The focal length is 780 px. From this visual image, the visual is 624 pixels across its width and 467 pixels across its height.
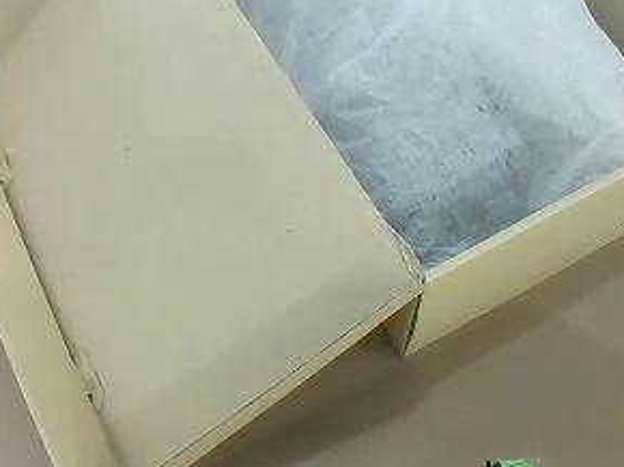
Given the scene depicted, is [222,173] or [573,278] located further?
[573,278]

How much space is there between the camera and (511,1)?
0.409 meters

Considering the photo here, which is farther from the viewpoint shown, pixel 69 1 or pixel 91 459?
pixel 69 1

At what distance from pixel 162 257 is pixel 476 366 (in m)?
0.194

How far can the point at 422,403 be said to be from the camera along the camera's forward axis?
1.444 ft

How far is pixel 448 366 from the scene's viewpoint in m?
0.449

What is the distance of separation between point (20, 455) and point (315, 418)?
180mm

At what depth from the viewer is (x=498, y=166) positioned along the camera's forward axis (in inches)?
16.21

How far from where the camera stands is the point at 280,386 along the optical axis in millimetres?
364

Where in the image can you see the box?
(558,242)

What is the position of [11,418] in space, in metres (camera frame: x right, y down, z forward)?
(-0.184, 0.112, 0.442)

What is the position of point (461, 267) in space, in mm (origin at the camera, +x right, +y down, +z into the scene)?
(68, 15, 347)

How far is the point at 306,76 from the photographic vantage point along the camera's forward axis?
0.443 metres

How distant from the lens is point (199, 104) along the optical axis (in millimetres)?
421

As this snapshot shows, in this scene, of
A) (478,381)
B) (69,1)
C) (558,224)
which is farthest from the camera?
(69,1)

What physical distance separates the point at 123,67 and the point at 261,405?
0.223 meters

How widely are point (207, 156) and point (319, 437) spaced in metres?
0.171

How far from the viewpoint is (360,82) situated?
0.407 m
